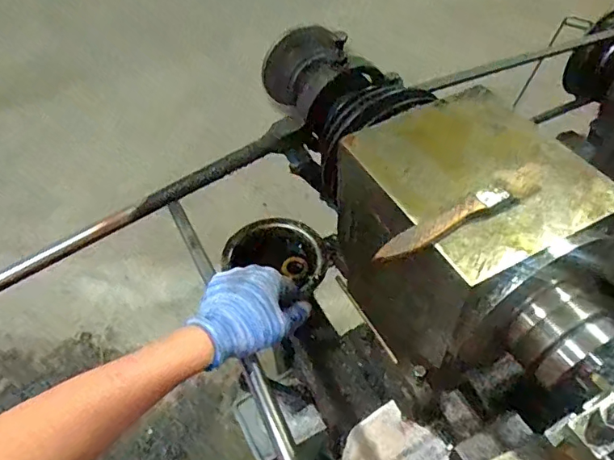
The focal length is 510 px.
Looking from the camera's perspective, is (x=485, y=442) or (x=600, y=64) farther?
(x=600, y=64)

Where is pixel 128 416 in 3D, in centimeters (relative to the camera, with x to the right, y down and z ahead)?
(-14.1, 14.8, 40.2)

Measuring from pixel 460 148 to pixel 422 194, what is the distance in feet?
0.202

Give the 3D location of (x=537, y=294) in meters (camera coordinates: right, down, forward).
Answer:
(0.170, 0.047, 0.373)

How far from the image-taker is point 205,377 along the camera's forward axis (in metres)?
1.409

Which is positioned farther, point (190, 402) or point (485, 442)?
point (190, 402)

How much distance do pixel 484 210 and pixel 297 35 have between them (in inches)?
13.33

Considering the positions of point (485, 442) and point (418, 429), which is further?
point (418, 429)

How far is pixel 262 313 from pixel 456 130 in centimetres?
23.3

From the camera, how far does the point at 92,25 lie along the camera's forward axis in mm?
362

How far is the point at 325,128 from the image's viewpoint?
0.568m

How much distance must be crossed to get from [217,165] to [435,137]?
0.775 ft

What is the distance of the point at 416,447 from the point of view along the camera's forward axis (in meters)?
0.528

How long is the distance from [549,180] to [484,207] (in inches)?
2.57

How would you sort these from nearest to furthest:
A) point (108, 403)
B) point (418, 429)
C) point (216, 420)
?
1. point (108, 403)
2. point (418, 429)
3. point (216, 420)

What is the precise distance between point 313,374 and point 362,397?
2.80 inches

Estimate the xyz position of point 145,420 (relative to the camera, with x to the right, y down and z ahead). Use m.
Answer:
(-0.430, 0.504, 1.345)

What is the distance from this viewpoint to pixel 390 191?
39.1 cm

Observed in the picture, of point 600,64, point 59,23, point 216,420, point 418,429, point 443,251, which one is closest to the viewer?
point 59,23

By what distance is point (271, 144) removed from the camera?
0.557 m

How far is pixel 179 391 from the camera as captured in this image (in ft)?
4.570

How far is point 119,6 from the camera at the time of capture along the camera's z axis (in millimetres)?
393

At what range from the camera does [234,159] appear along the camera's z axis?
54.6cm
